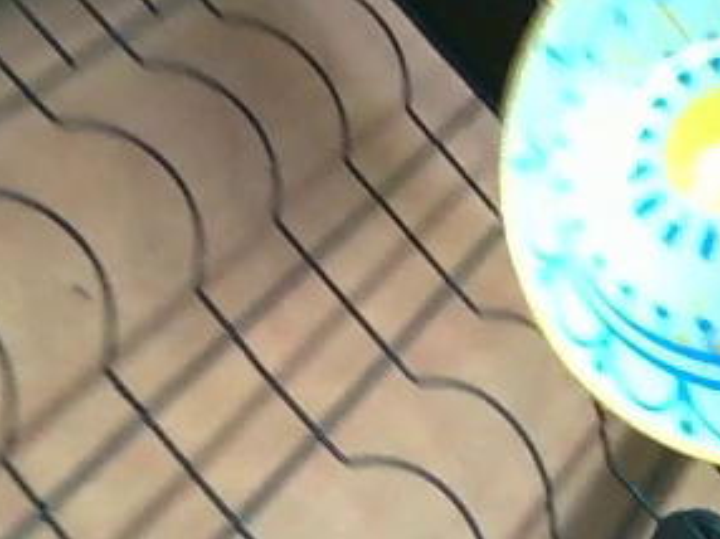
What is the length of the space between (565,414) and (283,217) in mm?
120

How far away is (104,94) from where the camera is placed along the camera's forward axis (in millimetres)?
308

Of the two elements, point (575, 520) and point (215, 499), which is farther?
point (575, 520)

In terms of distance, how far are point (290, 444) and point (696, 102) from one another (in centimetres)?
15.1

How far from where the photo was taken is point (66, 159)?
11.59 inches

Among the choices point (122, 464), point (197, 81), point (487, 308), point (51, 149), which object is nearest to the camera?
point (122, 464)

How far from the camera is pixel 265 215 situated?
322 millimetres

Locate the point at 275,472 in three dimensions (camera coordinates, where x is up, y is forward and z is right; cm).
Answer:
(-6.0, 29.4, -2.5)

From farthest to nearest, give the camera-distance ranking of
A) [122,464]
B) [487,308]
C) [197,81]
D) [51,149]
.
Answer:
1. [487,308]
2. [197,81]
3. [51,149]
4. [122,464]

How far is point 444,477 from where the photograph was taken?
0.322 metres

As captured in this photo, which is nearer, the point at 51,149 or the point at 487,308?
the point at 51,149

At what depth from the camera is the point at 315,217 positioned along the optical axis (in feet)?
1.087

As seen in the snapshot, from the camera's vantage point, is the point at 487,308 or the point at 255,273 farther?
the point at 487,308

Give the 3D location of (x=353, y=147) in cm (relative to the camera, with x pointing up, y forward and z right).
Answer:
(4.4, 35.0, -0.3)

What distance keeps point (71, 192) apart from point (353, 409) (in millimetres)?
110

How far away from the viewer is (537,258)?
0.206 m

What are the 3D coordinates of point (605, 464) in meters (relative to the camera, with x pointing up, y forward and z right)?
(-0.067, 0.355, 0.084)

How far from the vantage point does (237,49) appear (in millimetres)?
340

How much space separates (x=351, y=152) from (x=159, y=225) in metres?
0.080

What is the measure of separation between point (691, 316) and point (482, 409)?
0.120 metres

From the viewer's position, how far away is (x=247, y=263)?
313mm

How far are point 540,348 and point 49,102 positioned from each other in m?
0.189

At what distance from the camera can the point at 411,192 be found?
0.355 meters
